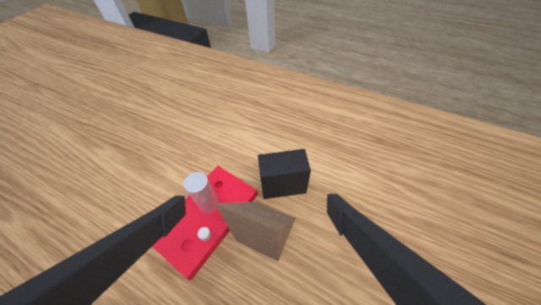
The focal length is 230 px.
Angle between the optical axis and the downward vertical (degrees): 36
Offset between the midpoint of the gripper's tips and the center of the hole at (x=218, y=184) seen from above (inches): 4.6
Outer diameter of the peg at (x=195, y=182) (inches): 1.0
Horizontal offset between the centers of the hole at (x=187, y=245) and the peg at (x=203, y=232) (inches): 0.9
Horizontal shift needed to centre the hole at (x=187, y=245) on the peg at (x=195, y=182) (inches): 2.1
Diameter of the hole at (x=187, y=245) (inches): 0.6
